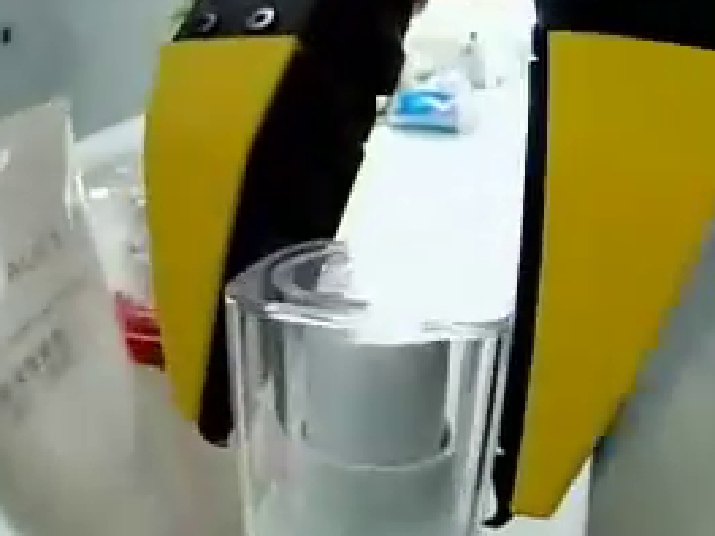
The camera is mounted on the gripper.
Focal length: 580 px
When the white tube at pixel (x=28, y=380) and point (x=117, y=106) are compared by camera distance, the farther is point (x=117, y=106).
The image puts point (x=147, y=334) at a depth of 13.2 cm.
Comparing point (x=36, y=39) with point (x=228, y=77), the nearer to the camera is point (x=228, y=77).
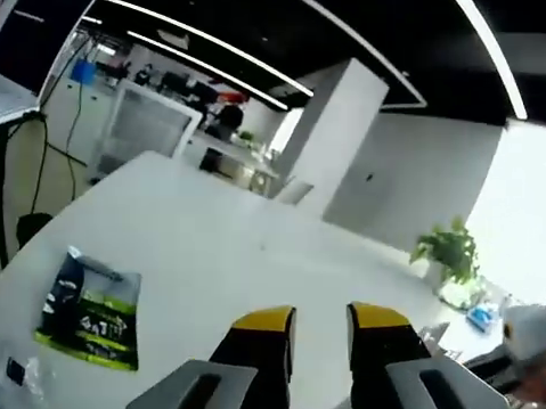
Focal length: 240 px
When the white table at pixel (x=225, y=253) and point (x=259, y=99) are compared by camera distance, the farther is point (x=259, y=99).
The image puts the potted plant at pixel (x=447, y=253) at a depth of 88.9 cm.
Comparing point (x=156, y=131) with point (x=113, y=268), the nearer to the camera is point (x=113, y=268).
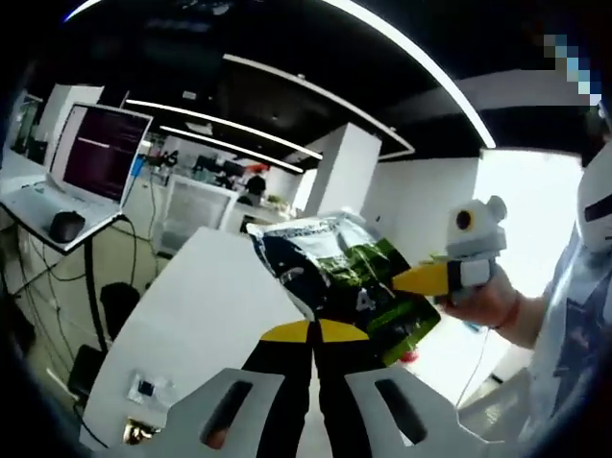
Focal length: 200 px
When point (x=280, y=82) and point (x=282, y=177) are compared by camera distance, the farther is point (x=282, y=177).
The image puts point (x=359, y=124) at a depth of 317.0 cm.
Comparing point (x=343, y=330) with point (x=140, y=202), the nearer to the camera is point (x=343, y=330).
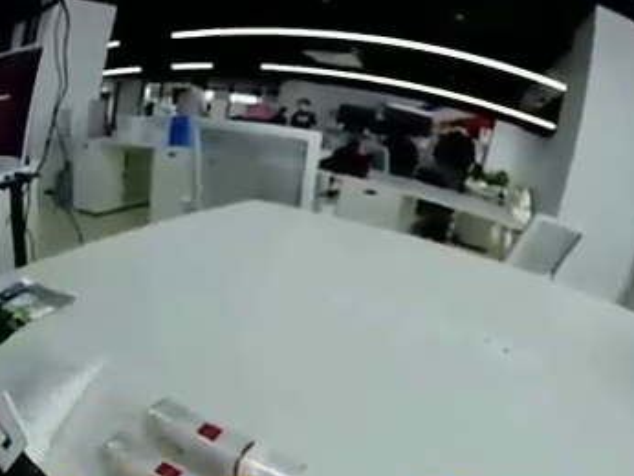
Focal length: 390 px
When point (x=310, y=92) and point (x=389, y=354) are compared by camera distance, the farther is point (x=310, y=92).
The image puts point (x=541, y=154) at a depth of 433.4 cm.
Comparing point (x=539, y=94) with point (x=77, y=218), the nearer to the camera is point (x=77, y=218).
